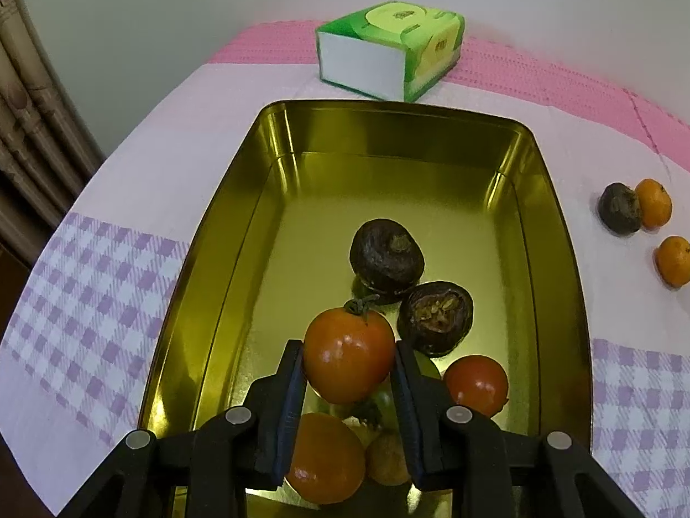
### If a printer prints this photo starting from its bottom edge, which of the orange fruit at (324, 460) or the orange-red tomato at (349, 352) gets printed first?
the orange fruit

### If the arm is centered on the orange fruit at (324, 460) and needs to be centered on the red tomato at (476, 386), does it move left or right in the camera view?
right

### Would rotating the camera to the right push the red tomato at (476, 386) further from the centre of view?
no

